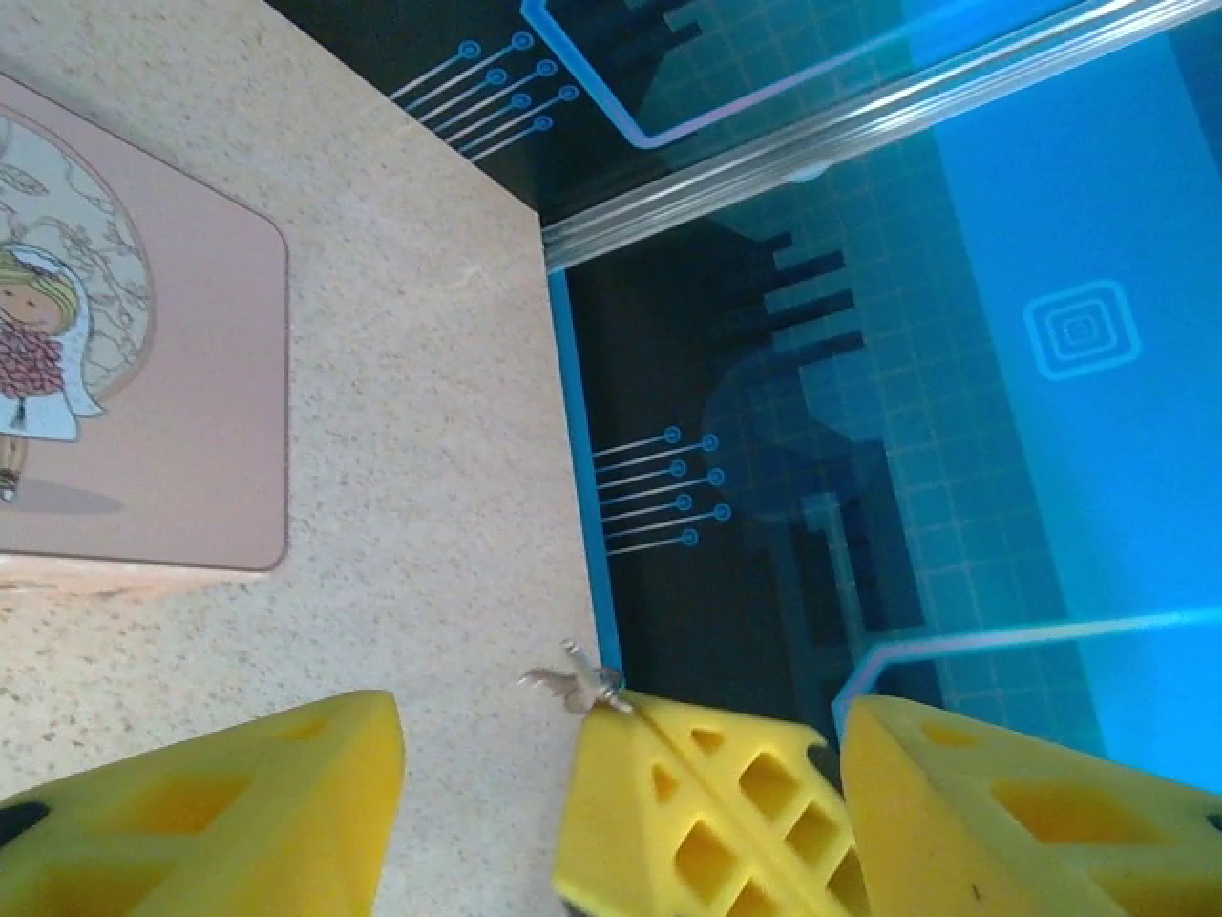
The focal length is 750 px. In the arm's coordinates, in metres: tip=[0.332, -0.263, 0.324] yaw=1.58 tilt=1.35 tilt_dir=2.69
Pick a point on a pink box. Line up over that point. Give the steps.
Pink box: pixel (174, 383)
Where the gripper would land: left of the image
Error right in the image ≈ 0.036 m
Error up in the image ≈ 0.165 m
Image right, in the arm's axes = (cos(yaw), sin(yaw)) = (cos(1.58), sin(1.58)) = (-0.009, 1.000)
Image up, in the arm's axes = (-sin(yaw), cos(yaw)) = (-1.000, -0.009)
Move = error right * image right + error up * image up = 0.036 * (-0.009, 1.000) + 0.165 * (-1.000, -0.009) = (-0.165, 0.035) m
New position = tip + move = (0.332, -0.263) + (-0.165, 0.035) = (0.167, -0.228) m
Length of the move = sqrt((-0.165)^2 + 0.035^2) = 0.169 m
Already lined up (within 0.02 m)? 0.169 >= 0.02, so no
